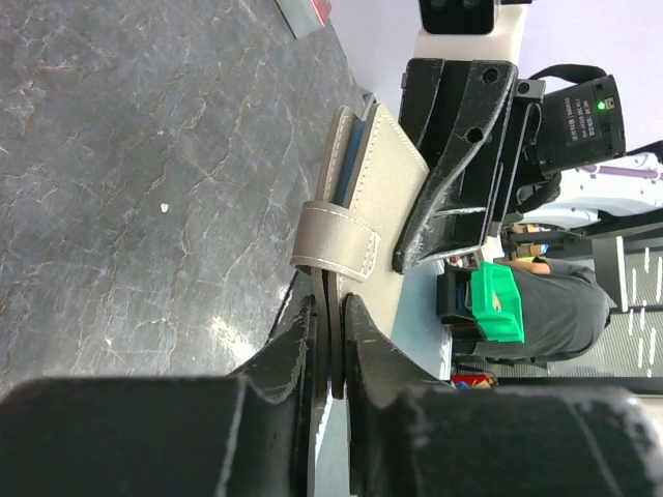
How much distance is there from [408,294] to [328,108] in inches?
14.10

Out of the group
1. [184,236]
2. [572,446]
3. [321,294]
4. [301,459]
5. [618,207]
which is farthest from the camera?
[618,207]

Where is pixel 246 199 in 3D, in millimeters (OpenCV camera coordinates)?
(-84, -46, 371)

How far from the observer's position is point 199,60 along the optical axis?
341 mm

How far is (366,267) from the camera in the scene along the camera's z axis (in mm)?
150

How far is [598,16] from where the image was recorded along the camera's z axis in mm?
534

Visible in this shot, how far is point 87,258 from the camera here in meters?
0.234

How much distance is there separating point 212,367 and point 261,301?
79mm

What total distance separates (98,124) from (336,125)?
19.2 centimetres

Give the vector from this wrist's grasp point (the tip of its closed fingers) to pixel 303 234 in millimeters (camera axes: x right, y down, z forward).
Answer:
(-9, -25, -16)

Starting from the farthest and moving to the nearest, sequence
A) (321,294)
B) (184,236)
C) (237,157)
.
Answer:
(237,157), (184,236), (321,294)

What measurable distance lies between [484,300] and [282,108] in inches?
23.83

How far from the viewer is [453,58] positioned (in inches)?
8.85

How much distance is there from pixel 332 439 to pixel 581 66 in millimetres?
411

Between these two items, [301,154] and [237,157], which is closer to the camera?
[237,157]

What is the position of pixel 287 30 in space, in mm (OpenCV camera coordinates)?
(-61, -264, 485)

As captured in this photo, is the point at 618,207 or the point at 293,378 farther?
the point at 618,207

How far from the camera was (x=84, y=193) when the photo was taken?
238 millimetres

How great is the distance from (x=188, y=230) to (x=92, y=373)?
11.7cm

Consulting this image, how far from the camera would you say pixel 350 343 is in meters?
0.098

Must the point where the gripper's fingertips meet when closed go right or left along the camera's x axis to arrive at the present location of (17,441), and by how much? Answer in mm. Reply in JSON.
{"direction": "left", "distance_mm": 22}

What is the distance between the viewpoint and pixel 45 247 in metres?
0.215

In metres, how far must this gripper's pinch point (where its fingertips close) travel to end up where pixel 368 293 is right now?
0.017

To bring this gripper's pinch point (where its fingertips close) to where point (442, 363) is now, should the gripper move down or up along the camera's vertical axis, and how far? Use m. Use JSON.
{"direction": "down", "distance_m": 0.227}

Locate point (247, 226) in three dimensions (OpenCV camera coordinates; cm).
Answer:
(-8.2, -2.1, 36.7)

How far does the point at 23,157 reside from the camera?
0.211 m

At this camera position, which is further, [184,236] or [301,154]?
[301,154]
